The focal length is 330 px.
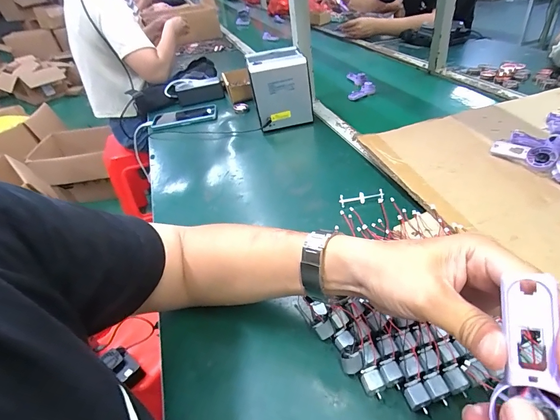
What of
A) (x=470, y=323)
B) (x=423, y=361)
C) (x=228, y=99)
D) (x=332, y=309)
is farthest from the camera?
(x=228, y=99)

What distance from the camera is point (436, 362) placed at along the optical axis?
0.985 ft

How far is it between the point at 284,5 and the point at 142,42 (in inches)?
50.13

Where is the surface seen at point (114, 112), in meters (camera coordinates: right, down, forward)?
(-0.612, -0.366, 1.307)

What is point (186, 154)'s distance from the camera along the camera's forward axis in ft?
2.880

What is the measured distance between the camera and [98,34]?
1.150 meters

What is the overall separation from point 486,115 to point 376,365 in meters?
0.578

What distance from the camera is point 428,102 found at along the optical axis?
0.824 m

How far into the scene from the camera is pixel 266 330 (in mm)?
379

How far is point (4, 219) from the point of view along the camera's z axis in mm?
233

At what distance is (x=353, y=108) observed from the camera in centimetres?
90.9

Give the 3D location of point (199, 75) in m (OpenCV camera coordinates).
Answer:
(-0.241, -0.415, 1.044)

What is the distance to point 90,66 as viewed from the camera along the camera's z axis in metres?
1.244

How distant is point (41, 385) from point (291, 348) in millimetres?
220

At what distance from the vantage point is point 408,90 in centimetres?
91.6

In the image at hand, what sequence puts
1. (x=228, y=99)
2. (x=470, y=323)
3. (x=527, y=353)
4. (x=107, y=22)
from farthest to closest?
(x=107, y=22) → (x=228, y=99) → (x=470, y=323) → (x=527, y=353)

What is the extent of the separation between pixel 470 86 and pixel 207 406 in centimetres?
97.1

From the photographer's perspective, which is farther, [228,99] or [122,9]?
[122,9]

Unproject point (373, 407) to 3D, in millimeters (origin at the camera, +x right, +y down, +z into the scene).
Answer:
(88, 184, 298)

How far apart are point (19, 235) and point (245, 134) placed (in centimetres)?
58.7

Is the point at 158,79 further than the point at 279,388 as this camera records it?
Yes

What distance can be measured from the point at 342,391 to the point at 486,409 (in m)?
0.168

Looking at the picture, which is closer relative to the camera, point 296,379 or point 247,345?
point 296,379
